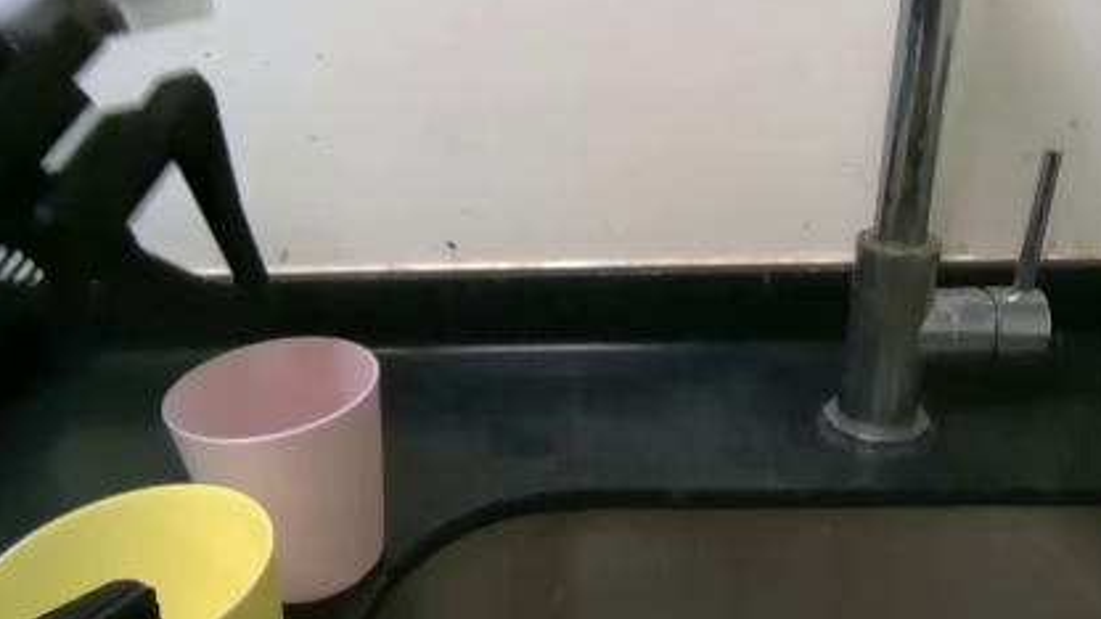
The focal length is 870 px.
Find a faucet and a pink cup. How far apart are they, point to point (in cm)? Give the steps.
Faucet: pixel (909, 321), depth ~ 37.8 cm
Pink cup: pixel (289, 464), depth ~ 28.9 cm
Offset across the image ~ 24.5 cm
Depth offset = 37.8 - 28.9 = 8.9 cm
Straight-line distance = sqrt(offset across the image**2 + depth offset**2) = sqrt(24.5**2 + 8.9**2) = 26.1 cm
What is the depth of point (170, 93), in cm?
25.2
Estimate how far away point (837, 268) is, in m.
0.474
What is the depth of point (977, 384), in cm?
44.4
